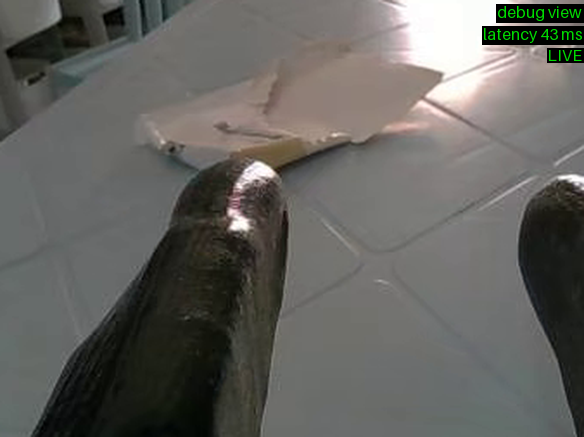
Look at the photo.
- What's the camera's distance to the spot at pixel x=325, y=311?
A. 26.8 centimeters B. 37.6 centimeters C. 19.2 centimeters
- A.
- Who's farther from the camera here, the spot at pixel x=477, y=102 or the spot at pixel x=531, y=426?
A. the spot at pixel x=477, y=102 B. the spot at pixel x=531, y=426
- A.
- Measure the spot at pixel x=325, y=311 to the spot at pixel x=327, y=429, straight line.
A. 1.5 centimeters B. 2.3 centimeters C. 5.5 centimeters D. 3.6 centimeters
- C.
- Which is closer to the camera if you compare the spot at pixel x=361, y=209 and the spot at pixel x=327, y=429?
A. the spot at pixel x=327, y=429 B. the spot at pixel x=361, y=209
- A.
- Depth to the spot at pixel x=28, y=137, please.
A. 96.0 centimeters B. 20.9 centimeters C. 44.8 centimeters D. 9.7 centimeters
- C.
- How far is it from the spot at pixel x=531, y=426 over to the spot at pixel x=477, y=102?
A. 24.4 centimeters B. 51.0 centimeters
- A.
